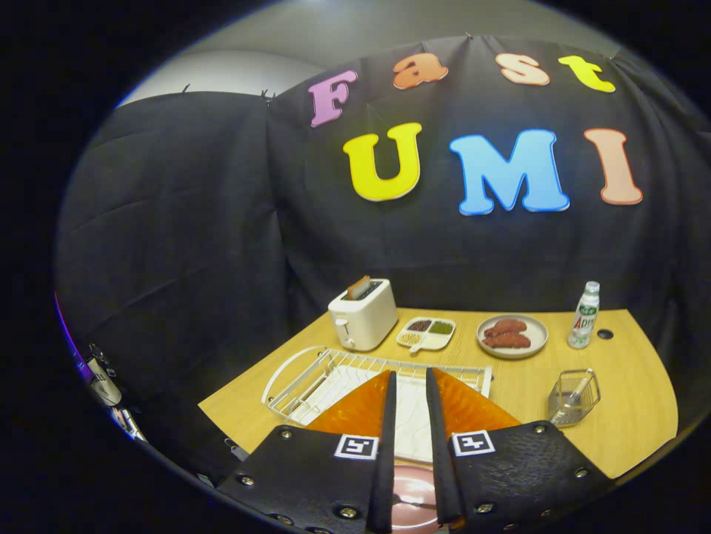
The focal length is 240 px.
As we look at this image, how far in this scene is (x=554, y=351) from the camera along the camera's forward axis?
16.14 inches

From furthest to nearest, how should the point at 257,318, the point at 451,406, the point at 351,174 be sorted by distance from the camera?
the point at 257,318 > the point at 351,174 > the point at 451,406

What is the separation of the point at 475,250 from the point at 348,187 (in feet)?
1.773

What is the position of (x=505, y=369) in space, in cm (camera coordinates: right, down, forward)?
(32.6, 27.0, 42.5)

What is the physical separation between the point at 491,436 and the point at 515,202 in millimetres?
754

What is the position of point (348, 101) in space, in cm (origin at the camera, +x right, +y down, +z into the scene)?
(-8.4, -78.6, 78.8)

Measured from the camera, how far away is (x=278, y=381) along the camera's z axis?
0.578m

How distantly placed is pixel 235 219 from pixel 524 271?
1137mm

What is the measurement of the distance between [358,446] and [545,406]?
46.5 cm

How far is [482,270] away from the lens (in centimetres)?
71.3

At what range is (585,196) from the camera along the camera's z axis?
0.450m

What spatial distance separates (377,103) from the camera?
2.395 feet

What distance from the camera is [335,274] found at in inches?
41.46

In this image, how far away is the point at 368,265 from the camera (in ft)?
3.102

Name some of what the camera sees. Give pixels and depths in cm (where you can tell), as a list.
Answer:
- pink plate (412, 495)
- small clear basket (574, 399)
- white wire dish rack (299, 374)
- wooden table (632, 415)
- water bottle (583, 315)
- white toaster (364, 314): 61.8 cm

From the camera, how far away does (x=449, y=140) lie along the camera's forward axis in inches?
25.48

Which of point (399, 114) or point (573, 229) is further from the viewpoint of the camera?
point (399, 114)

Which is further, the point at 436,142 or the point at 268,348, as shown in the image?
the point at 268,348
